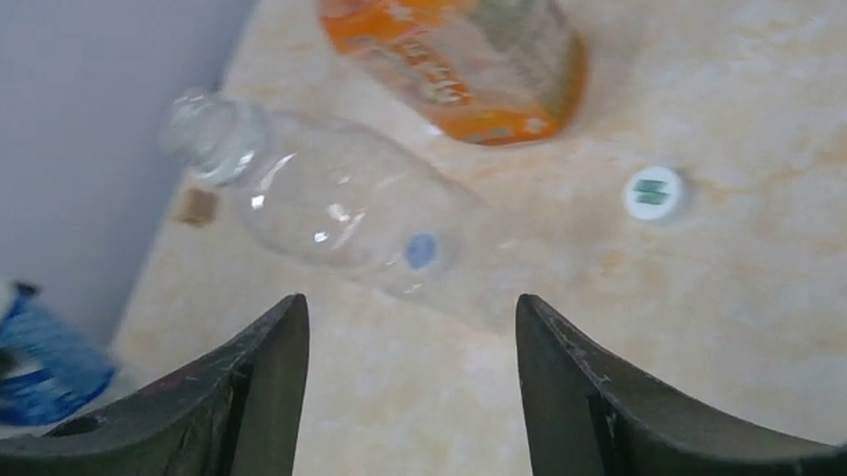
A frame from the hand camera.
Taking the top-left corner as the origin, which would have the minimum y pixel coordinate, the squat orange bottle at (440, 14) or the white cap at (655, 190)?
the squat orange bottle
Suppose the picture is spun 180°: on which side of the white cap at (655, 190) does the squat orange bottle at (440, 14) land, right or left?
right
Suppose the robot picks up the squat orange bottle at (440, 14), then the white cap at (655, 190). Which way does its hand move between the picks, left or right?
right
